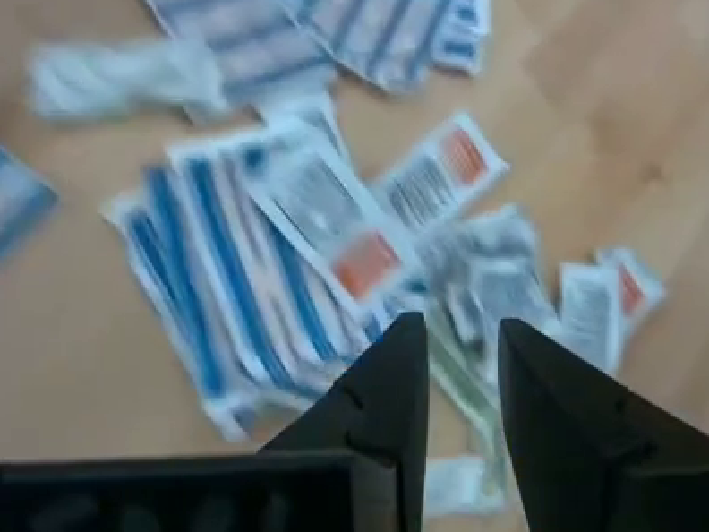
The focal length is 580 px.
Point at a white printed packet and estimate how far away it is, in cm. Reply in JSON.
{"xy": [314, 199], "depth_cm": 20.0}
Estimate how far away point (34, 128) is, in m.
0.170
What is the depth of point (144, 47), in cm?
18.5
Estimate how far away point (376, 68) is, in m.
0.228
